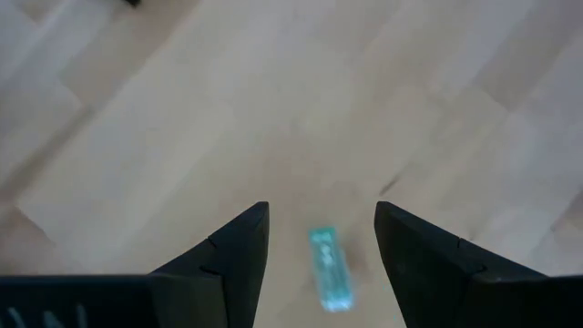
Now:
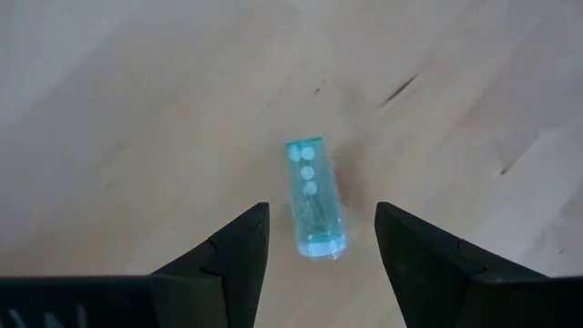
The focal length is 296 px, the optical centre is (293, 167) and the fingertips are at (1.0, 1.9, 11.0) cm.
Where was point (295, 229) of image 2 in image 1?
[318, 291]
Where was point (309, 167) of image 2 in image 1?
[327, 246]
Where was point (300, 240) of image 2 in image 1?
[322, 299]
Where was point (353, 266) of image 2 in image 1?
[360, 316]
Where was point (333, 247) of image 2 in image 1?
[345, 301]
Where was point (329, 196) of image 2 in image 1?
[339, 269]
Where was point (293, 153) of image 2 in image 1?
[316, 236]
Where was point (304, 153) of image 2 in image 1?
[323, 236]
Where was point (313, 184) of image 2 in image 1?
[330, 257]
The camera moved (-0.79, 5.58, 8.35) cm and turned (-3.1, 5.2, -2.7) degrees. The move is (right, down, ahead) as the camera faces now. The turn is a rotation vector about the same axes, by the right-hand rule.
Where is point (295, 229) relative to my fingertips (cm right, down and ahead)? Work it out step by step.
Same point in image 1: (318, 291)
Lens distortion: small
With the camera's turn undone = (318, 291) rotated by (3.1, -5.2, 2.7) degrees = (285, 273)
Shift in y = 273 - 229 = 44 px
Pixels from centre = 273 - 167 = 106 px
Depth = (focal length × move down - pixels from centre × move ahead) / shift = (296 × 5.58 - 106 × 8.35) / 44 = (1651.68 - 885.1) / 44 = 766.58 / 44 = 17.4 cm
Right of the camera = (x - centre x) × depth / focal length = (295 - 293) × 17.4 / 296 = 0.1 cm
Down from the camera = (y - centre y) × depth / focal length = (229 - 167) × 17.4 / 296 = 3.6 cm
From the fingertips = (right, down, depth) - fingertips = (0.1, 3.6, 17.4) - (1.0, 1.9, 11.0) = (-0.9, 1.7, 6.4) cm
Between the fingers? no
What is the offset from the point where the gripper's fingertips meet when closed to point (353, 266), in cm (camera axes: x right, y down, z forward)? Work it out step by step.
Same point in image 1: (360, 316)
Lens distortion: small
With the camera's turn undone = (360, 316) rotated by (3.1, -5.2, 2.7) degrees = (325, 297)
Shift in y = 297 - 266 = 31 px
Pixels from centre = 297 - 167 = 130 px
Depth = (focal length × move down - pixels from centre × move ahead) / shift = (296 × 5.58 - 130 × 8.35) / 31 = (1651.68 - 1085.5) / 31 = 566.18 / 31 = 18.3 cm
Right of the camera = (x - centre x) × depth / focal length = (353 - 293) × 18.3 / 296 = 3.7 cm
Down from the camera = (y - centre y) × depth / focal length = (266 - 167) × 18.3 / 296 = 6.1 cm
From the fingertips = (right, down, depth) - fingertips = (3.7, 6.1, 18.3) - (1.0, 1.9, 11.0) = (2.7, 4.2, 7.3) cm
Between the fingers? no
